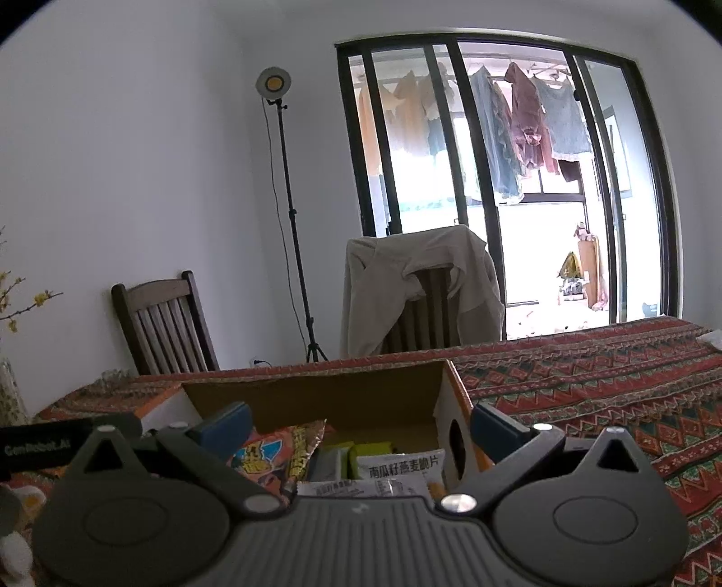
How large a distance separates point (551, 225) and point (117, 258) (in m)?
3.788

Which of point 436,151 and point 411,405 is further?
point 436,151

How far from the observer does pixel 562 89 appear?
2037 mm

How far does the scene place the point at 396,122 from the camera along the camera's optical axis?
6.328 feet

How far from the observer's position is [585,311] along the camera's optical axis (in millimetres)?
3012

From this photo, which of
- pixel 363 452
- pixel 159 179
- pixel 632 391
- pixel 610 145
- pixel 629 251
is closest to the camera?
pixel 363 452

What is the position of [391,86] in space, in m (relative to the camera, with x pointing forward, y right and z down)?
(1.926, 0.203, -1.694)

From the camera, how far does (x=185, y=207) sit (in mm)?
1127

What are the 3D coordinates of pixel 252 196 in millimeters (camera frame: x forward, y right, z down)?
(1745, -626, -739)

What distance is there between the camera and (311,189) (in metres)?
1.781

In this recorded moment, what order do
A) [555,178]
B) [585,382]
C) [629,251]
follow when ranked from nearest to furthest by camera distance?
[585,382]
[629,251]
[555,178]

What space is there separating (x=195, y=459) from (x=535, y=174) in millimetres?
3938

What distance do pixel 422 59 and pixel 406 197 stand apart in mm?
1025

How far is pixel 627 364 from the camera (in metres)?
0.374

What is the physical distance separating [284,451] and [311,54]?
228.5 cm

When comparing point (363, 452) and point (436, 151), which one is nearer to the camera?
point (363, 452)

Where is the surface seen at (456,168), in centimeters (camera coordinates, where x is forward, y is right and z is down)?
(179.5, 56.5, -94.5)

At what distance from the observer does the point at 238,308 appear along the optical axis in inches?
59.64

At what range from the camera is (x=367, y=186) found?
72.38 inches

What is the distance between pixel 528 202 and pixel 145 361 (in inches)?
142.32

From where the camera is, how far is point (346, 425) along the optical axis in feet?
1.189

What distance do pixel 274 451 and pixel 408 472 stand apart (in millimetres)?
111

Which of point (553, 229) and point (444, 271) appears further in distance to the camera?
point (553, 229)
